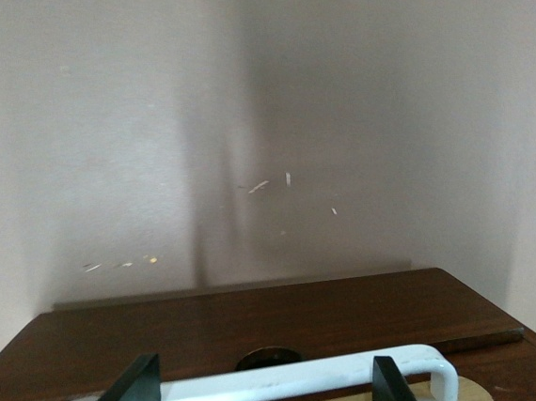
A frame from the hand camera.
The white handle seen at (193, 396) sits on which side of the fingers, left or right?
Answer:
left
